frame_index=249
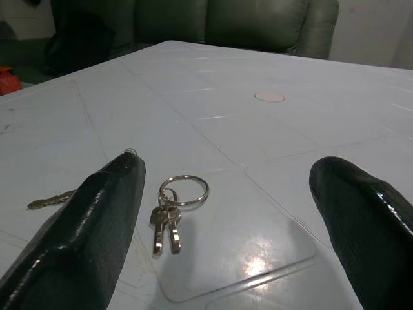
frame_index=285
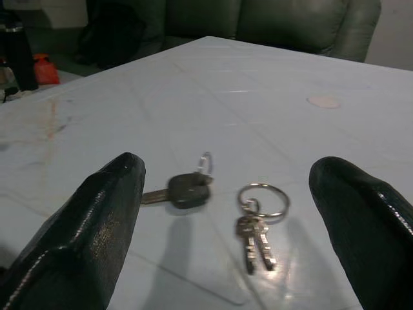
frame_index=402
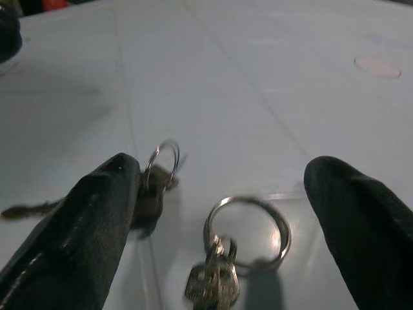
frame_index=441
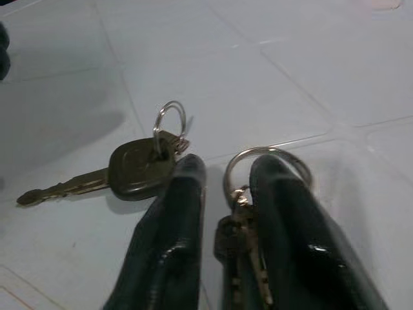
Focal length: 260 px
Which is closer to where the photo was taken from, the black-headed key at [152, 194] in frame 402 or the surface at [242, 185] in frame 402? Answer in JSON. {"result": "black-headed key at [152, 194] in frame 402"}
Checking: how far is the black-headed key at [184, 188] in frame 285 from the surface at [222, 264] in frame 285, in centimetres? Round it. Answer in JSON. {"result_cm": 6}
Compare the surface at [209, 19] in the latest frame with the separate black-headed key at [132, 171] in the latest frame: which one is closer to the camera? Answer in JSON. {"result": "separate black-headed key at [132, 171] in the latest frame"}
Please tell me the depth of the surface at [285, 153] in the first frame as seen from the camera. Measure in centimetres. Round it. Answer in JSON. {"result_cm": 28}
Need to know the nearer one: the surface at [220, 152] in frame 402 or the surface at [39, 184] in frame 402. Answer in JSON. {"result": "surface at [39, 184] in frame 402"}
